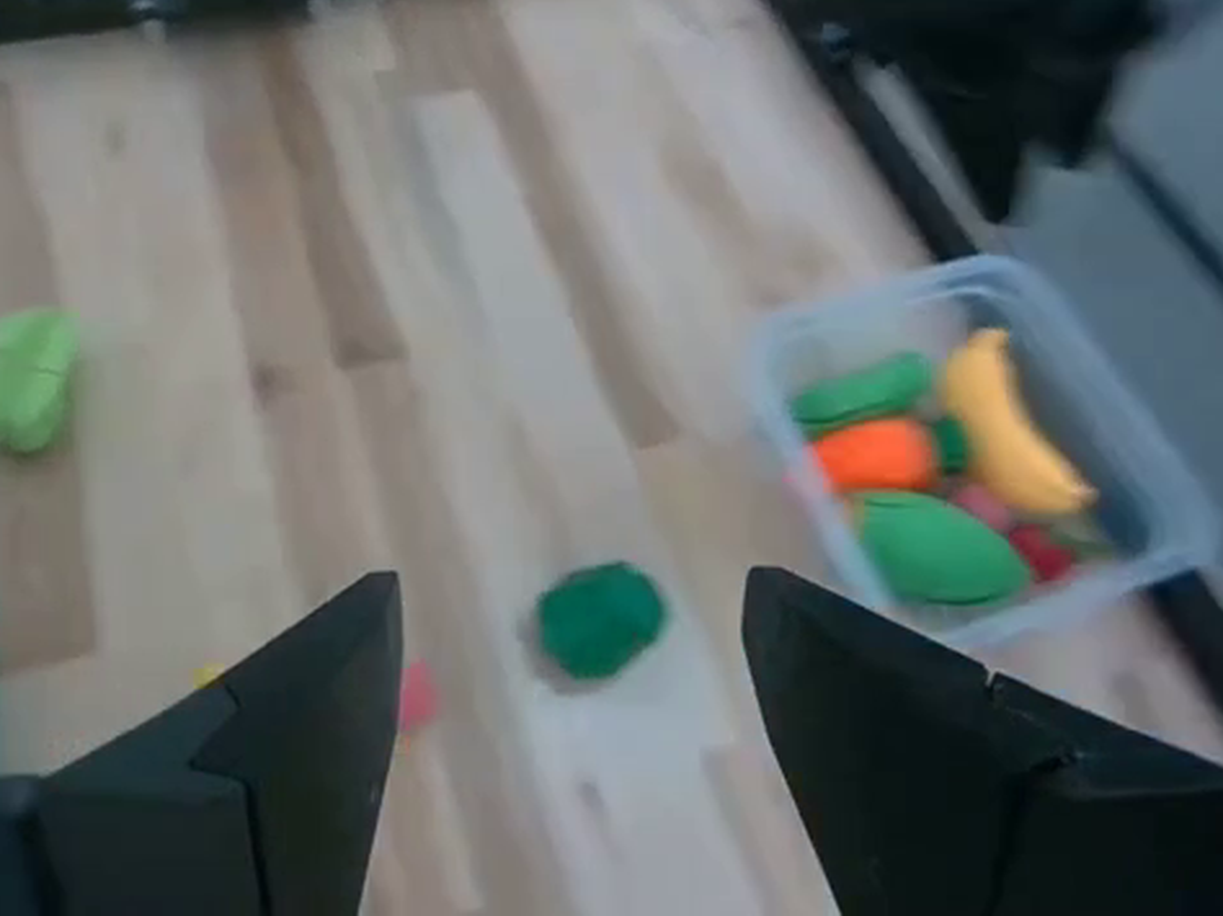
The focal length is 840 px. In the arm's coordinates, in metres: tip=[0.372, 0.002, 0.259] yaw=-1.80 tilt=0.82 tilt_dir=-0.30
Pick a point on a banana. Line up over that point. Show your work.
Banana: at (1023, 468)
Spot straight below the gripper: (469, 785)
Gap right in the image ≈ 0.263 m
Gap up in the image ≈ 0.141 m
Image right, in the arm's axes = (cos(yaw), sin(yaw)) = (cos(-1.80), sin(-1.80)) = (-0.227, -0.974)
Image up, in the arm's axes = (-sin(yaw), cos(yaw)) = (0.974, -0.227)
Move = gap right · image right + gap up · image up = 0.263 · (-0.227, -0.974) + 0.141 · (0.974, -0.227) = (0.078, -0.288) m
New position = tip + move = (0.372, 0.002) + (0.078, -0.288) = (0.450, -0.286) m
Length of the move = √(0.078² + (-0.288)²) = 0.298 m
Lined up before moving (within 0.02 m)? 0.298 ≥ 0.02, so no
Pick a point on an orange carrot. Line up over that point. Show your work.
Orange carrot: at (873, 455)
Spot straight below the gripper: (469, 785)
Gap right in the image ≈ 0.189 m
Gap up in the image ≈ 0.146 m
Image right, in the arm's axes = (cos(yaw), sin(yaw)) = (cos(-1.80), sin(-1.80)) = (-0.227, -0.974)
Image up, in the arm's axes = (-sin(yaw), cos(yaw)) = (0.974, -0.227)
Move = gap right · image right + gap up · image up = 0.189 · (-0.227, -0.974) + 0.146 · (0.974, -0.227) = (0.099, -0.217) m
New position = tip + move = (0.372, 0.002) + (0.099, -0.217) = (0.471, -0.215) m
Length of the move = √(0.099² + (-0.217)²) = 0.239 m
Lined up before moving (within 0.02 m)? 0.239 ≥ 0.02, so no
